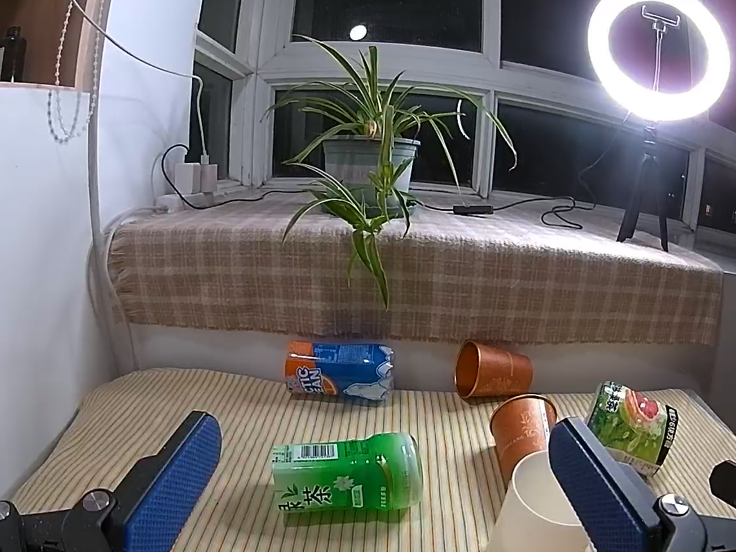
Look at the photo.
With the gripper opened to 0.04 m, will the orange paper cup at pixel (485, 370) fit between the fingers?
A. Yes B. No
B. No
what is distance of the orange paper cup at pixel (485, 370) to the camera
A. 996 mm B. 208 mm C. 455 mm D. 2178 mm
C. 455 mm
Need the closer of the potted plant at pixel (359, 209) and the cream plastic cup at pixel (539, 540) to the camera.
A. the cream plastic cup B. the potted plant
A. the cream plastic cup
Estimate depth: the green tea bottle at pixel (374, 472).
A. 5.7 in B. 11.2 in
B. 11.2 in
